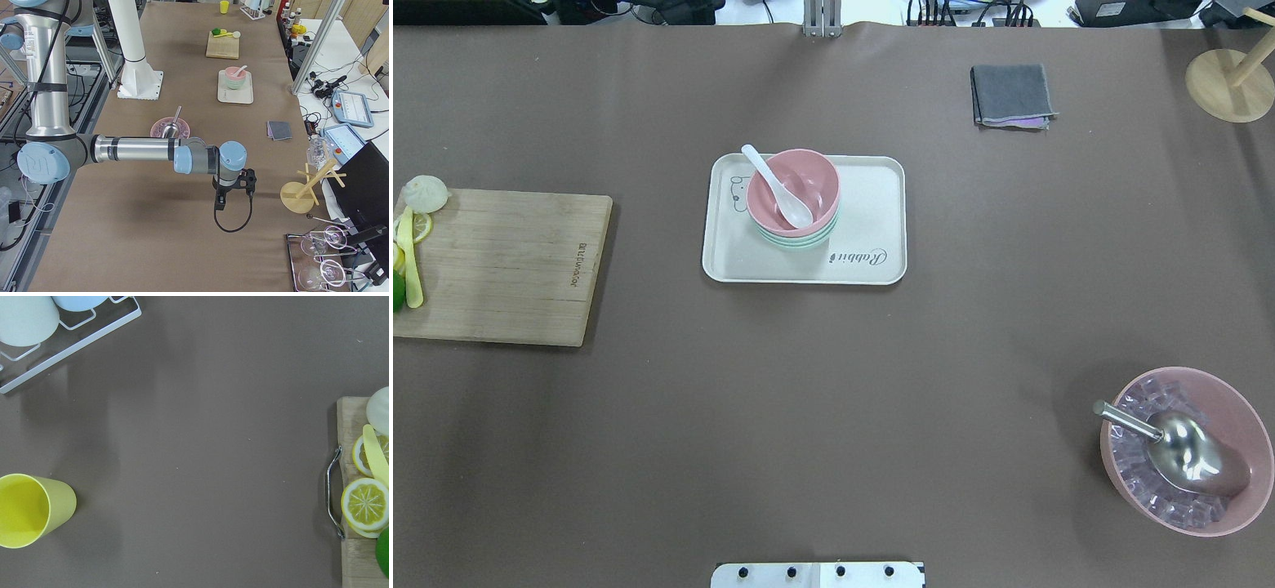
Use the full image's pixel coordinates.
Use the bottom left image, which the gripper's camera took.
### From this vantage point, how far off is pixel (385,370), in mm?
Roughly 369 millimeters.

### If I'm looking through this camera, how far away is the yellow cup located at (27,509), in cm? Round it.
34 centimeters.

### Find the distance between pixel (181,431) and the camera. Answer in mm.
Approximately 371 millimeters.

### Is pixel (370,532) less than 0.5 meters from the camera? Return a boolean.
true

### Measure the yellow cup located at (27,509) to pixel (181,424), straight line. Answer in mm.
About 216 millimeters apart.

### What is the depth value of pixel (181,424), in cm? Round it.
About 37 centimeters from the camera.

